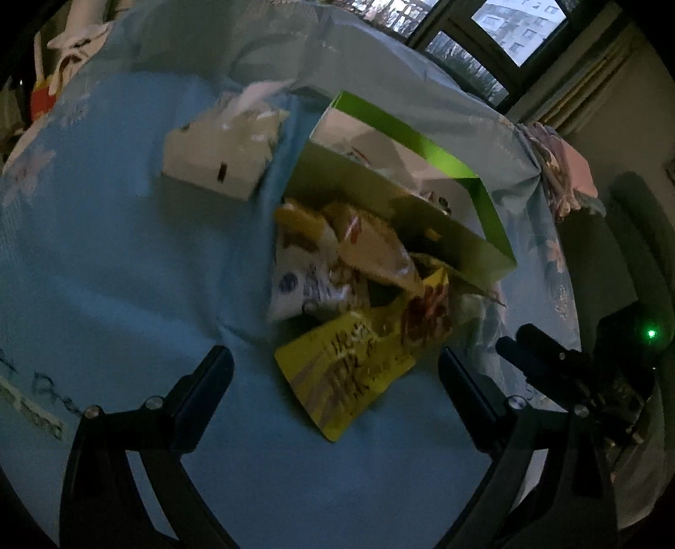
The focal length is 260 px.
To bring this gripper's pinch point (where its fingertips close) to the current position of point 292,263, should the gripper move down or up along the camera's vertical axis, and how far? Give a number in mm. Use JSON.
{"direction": "up", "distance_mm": 43}

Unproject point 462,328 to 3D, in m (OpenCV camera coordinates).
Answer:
(0.132, 0.056, 0.250)

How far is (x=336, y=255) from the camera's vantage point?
16.6 cm

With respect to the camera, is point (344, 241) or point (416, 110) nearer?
point (344, 241)

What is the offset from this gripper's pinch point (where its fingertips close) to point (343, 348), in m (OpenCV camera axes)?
(0.003, 0.010, 0.026)

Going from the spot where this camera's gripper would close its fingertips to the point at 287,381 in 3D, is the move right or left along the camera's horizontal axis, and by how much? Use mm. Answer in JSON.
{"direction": "left", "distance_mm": 31}

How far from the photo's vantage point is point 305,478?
115mm

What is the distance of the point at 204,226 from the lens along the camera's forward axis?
17.7cm

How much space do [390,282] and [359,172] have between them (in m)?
0.092

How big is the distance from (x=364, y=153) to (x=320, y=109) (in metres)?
0.120

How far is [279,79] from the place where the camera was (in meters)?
0.352

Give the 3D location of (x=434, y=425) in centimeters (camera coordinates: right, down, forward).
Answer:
(7.6, 11.9, 17.0)

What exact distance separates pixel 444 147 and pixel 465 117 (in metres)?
0.103

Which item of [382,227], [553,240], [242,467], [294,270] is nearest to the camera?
[242,467]

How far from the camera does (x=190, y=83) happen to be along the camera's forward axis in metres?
0.261

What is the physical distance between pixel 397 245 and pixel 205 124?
0.186m

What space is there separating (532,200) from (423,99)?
46.6 centimetres

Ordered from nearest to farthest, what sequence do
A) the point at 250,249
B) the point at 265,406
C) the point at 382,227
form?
the point at 265,406 → the point at 250,249 → the point at 382,227

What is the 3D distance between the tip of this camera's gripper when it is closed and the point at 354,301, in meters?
0.047

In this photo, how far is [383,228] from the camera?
0.216 metres

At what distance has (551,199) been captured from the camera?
0.577m

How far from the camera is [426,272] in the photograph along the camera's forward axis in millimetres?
207

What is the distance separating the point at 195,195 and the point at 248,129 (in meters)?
0.072

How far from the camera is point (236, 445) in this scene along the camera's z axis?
0.112 metres

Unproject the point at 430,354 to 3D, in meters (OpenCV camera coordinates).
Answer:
(0.080, 0.068, 0.207)

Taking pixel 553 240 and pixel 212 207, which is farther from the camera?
pixel 553 240

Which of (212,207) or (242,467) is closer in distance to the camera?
(242,467)
